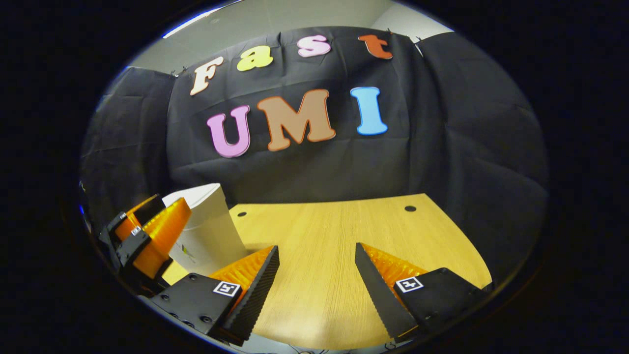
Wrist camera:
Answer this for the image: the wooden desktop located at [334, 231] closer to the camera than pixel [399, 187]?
Yes
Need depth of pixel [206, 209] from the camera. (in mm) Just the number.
279
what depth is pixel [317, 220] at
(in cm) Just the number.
65.5
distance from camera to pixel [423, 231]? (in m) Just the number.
0.445
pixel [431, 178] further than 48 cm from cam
Yes
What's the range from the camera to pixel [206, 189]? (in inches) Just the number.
13.7
